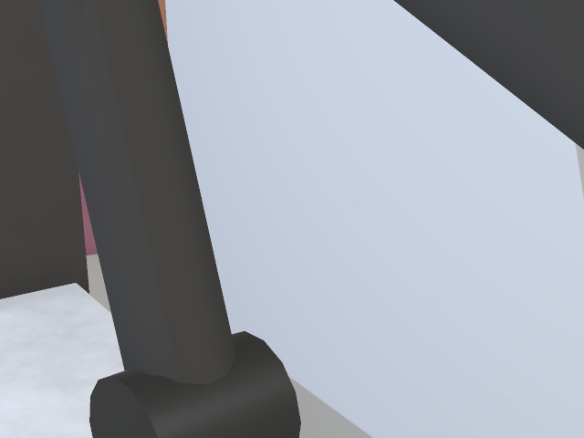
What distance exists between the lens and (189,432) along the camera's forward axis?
1.451ft

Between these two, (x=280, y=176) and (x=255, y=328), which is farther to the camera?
(x=255, y=328)

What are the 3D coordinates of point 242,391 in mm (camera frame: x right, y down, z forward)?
(-22, 75, 463)

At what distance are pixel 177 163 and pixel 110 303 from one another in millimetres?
69

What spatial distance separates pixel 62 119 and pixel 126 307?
0.490m

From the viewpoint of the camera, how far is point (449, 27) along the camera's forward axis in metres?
0.262

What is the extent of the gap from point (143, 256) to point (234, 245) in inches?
18.67

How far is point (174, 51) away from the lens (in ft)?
3.146

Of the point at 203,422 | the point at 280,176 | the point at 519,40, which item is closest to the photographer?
the point at 519,40

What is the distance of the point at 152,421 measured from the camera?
43.6cm

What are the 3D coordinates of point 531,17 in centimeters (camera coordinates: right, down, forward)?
(5.3, -4.5, 23.6)

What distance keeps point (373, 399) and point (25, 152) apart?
368mm

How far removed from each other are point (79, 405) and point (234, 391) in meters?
0.307

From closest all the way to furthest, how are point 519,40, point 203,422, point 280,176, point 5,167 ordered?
point 519,40
point 203,422
point 280,176
point 5,167

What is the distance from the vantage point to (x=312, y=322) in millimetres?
830

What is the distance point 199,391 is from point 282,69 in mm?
394

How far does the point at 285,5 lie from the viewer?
779 mm

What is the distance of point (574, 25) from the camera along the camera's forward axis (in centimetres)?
22.8

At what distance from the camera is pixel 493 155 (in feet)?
2.005

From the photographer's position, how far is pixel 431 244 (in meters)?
0.678

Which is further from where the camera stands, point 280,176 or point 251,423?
point 280,176

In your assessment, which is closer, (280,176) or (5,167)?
(280,176)

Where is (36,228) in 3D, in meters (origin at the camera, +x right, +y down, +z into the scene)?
(-0.223, 0.008, 0.927)
